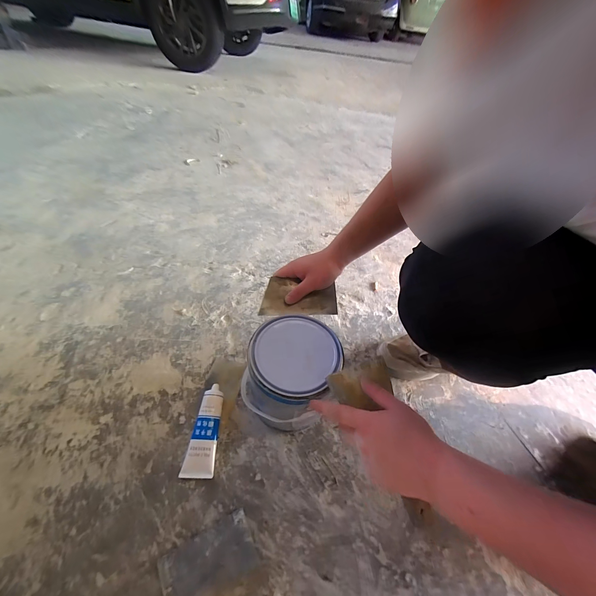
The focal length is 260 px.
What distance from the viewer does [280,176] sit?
1.176 metres

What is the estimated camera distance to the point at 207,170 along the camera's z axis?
3.828 ft

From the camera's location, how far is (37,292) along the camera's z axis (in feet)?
2.127

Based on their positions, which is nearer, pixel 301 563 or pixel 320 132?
pixel 301 563

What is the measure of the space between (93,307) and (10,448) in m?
0.299

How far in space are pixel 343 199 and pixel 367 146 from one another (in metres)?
0.758

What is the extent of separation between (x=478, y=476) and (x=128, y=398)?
0.558m

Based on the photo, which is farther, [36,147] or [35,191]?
[36,147]

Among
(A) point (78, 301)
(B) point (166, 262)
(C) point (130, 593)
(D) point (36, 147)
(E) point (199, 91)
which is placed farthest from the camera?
(E) point (199, 91)

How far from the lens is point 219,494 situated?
41.9 cm

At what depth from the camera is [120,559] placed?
1.189 feet

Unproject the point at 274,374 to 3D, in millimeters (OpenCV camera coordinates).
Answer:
(-36, 115, 397)

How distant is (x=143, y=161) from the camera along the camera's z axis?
44.56 inches

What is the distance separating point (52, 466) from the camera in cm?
42.6

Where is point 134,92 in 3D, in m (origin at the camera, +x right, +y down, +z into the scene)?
(-1.114, -1.400, 1.801)

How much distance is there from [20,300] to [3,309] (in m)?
0.035

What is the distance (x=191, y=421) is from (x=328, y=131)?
1902 millimetres

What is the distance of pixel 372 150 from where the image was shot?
1.630m

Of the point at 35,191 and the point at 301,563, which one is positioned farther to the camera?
the point at 35,191

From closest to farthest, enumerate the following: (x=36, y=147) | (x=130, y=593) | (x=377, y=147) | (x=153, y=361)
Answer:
1. (x=130, y=593)
2. (x=153, y=361)
3. (x=36, y=147)
4. (x=377, y=147)

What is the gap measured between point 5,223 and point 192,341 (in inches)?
30.34

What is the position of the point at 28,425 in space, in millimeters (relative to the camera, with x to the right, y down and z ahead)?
(-468, 221, 460)

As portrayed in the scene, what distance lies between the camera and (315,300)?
49.2 centimetres
